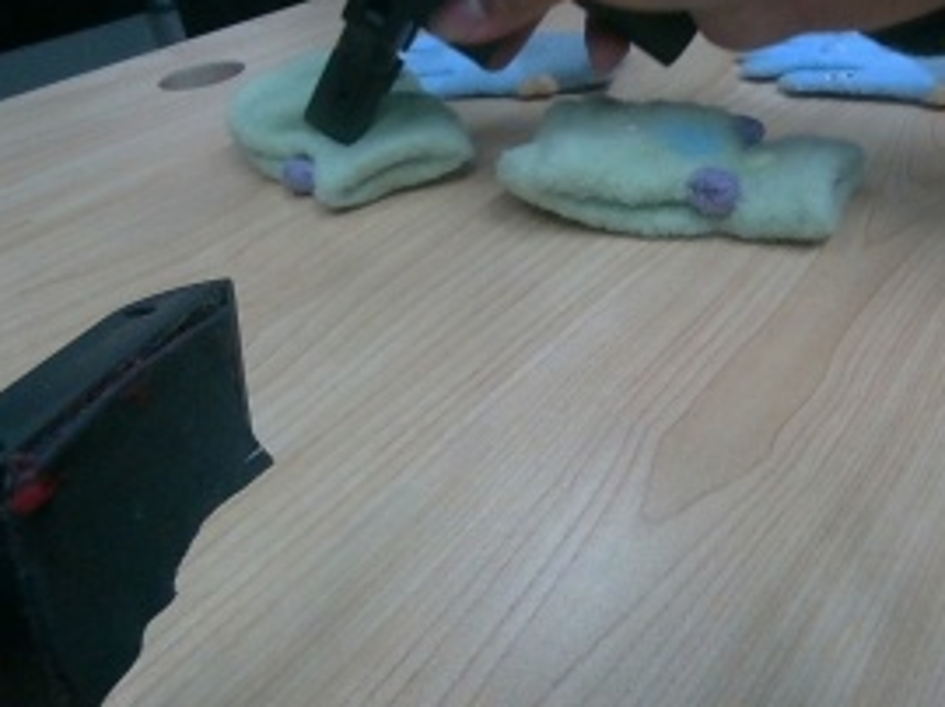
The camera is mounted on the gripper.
The range from the camera to the pale green mitten at <642, 169> is 25 cm.
In this image, the depth of the blue glove at <817, 64> is roughly 35 cm.
Physically, the pale green mitten at <642, 169> is about 12 cm in length.
